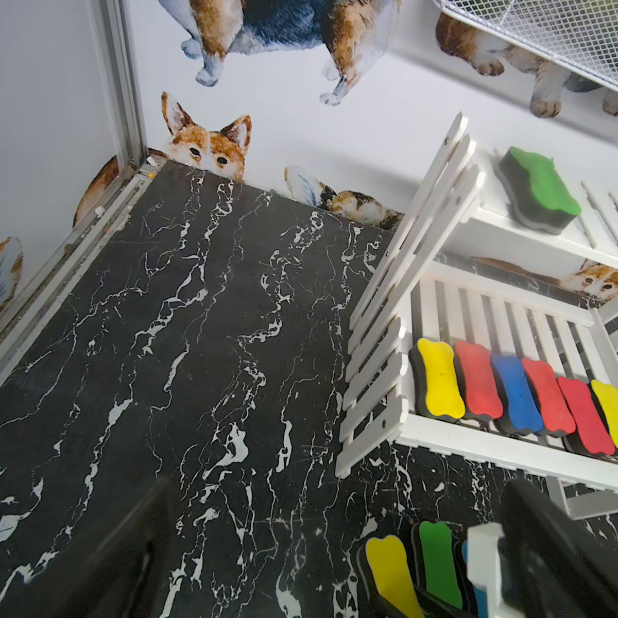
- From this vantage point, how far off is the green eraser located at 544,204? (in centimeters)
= 22.7
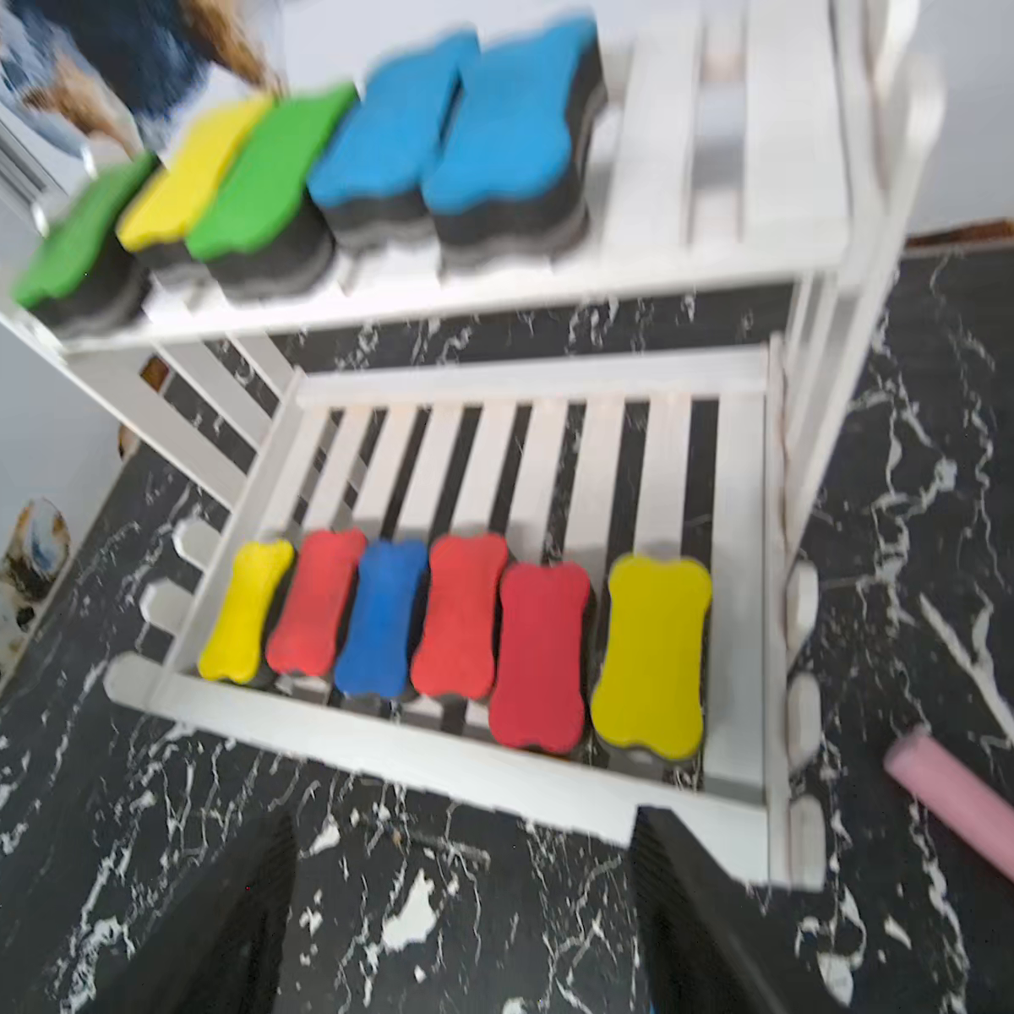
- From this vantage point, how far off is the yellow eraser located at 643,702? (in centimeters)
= 20.8
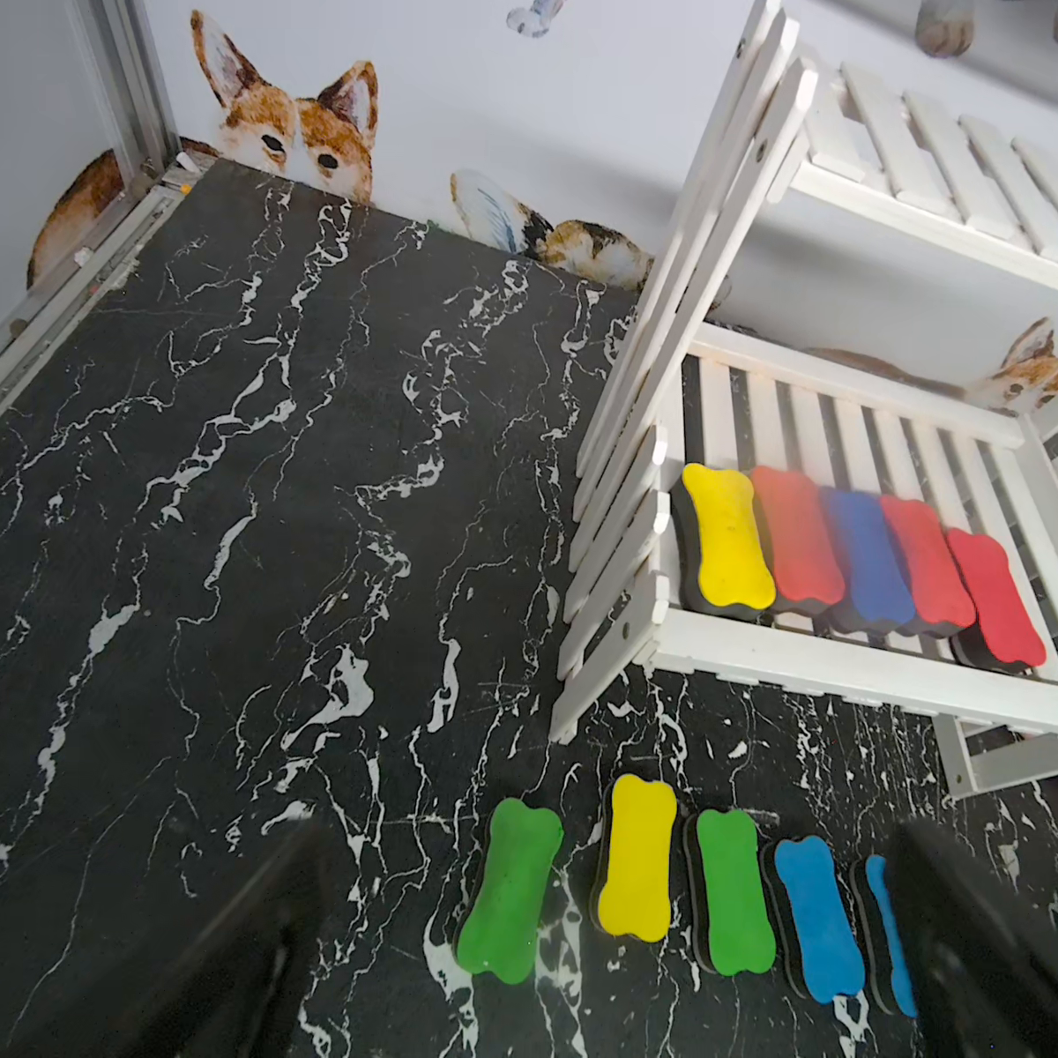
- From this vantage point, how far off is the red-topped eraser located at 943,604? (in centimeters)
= 28.8
